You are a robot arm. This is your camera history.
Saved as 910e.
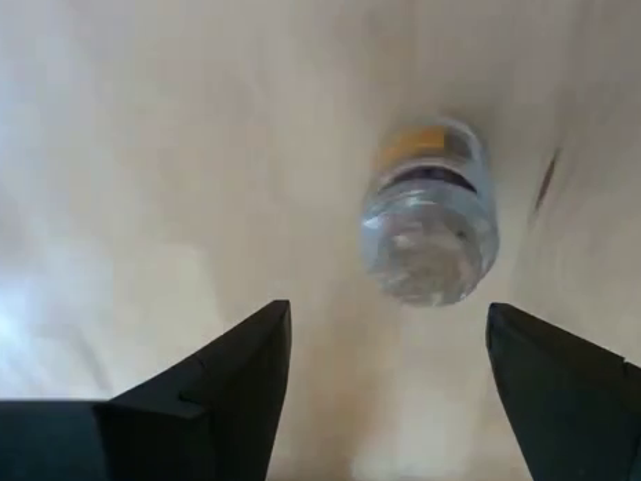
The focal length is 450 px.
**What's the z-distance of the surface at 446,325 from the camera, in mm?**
roughly 204 millimetres

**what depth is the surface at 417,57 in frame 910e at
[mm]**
roughly 137 millimetres

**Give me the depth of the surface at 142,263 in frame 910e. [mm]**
roughly 218 millimetres

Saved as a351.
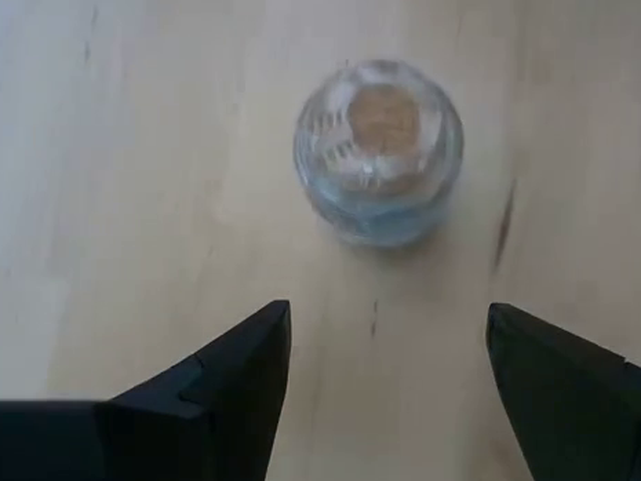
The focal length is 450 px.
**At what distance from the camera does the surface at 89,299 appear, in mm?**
roughly 158 millimetres

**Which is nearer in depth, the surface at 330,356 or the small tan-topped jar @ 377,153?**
the small tan-topped jar @ 377,153

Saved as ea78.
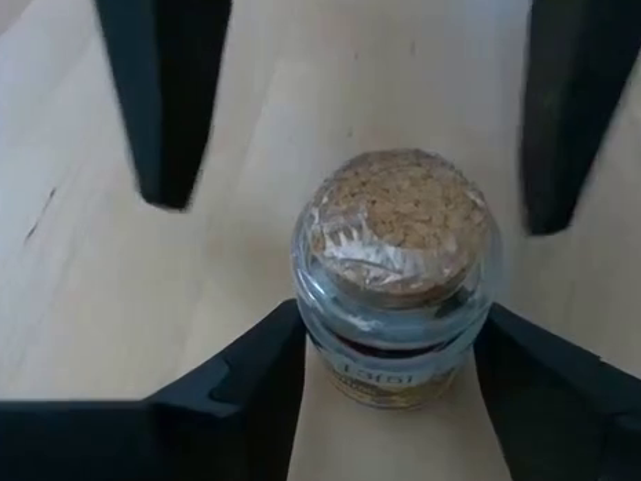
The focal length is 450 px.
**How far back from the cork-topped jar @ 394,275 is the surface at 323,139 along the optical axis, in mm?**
roughly 93 millimetres

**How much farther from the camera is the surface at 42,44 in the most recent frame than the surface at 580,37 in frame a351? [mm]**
57 millimetres

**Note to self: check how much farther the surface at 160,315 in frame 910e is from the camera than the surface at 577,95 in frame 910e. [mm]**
roughly 106 millimetres

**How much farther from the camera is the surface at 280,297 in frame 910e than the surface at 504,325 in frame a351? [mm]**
120 millimetres

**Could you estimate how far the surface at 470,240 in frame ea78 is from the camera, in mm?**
roughly 71 millimetres

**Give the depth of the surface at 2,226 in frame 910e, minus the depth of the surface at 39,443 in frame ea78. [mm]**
184 millimetres

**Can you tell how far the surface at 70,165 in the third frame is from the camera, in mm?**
roughly 166 millimetres

